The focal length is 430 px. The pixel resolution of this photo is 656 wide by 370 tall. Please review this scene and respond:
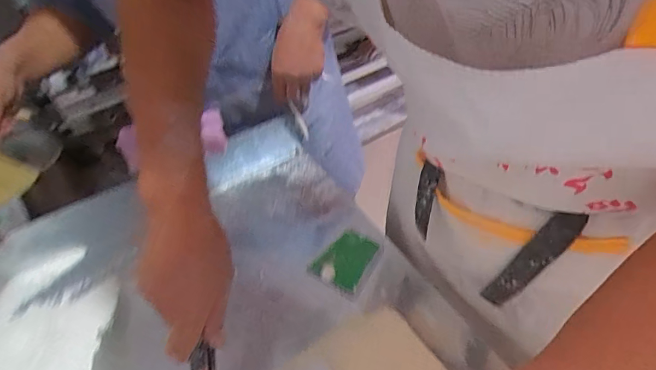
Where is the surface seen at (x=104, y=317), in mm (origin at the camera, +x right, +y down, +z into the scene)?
(-317, 187, 610)

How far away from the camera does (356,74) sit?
2134 millimetres

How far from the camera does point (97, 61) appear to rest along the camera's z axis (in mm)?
1367

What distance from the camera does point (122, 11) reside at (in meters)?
0.41

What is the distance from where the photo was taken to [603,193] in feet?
1.19

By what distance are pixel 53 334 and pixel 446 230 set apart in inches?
21.28

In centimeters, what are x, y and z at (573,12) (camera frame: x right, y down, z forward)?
(12.1, -8.5, 21.3)

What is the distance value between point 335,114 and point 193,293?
0.62 metres

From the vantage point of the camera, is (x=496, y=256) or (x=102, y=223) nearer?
(x=496, y=256)

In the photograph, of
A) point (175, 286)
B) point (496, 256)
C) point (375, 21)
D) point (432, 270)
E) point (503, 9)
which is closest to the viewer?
point (503, 9)

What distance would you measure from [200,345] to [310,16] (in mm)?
497

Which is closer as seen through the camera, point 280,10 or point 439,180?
point 439,180

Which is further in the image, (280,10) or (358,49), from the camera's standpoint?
(358,49)

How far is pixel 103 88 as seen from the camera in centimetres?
132.2

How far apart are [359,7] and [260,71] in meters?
0.43

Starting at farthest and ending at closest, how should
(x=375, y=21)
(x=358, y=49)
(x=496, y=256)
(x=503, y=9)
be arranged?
(x=358, y=49) → (x=496, y=256) → (x=375, y=21) → (x=503, y=9)

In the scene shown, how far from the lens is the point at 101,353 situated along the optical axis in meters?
0.57

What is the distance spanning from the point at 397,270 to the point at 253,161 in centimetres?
32.8

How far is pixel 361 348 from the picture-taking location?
53.7 cm

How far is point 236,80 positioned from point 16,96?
344 millimetres

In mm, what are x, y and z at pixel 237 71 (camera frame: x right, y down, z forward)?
(-155, -193, 738)

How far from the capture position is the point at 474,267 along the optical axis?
1.789ft

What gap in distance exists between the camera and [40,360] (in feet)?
1.81
